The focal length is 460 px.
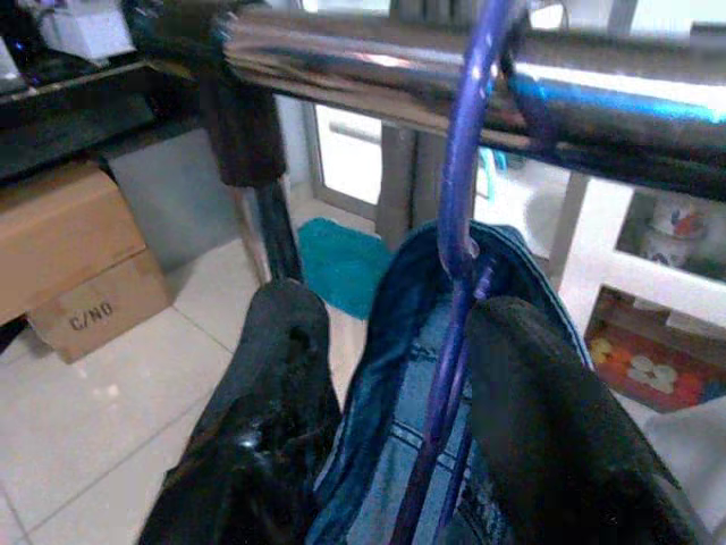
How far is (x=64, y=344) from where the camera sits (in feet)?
3.949

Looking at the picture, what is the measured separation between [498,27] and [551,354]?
51mm

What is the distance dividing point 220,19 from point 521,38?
0.271 ft

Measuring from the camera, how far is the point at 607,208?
25.78 inches

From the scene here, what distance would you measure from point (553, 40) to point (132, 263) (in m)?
1.348

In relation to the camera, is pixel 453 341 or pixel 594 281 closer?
pixel 453 341

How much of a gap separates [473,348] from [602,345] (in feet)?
3.063

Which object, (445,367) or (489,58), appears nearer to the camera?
(489,58)

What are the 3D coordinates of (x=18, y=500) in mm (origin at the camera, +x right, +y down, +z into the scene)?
(-691, 476, 937)

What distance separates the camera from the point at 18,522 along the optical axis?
902 millimetres

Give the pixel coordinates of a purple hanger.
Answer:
[459, 204]

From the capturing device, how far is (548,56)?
72 mm

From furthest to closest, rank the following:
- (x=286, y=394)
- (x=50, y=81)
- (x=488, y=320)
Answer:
(x=50, y=81) > (x=488, y=320) > (x=286, y=394)

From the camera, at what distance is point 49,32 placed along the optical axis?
1.055m

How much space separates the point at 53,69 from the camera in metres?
1.004

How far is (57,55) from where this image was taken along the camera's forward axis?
1.061 meters

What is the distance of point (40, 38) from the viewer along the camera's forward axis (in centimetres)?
108.5

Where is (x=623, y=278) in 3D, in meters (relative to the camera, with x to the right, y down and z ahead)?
(0.397, 0.019, 0.681)
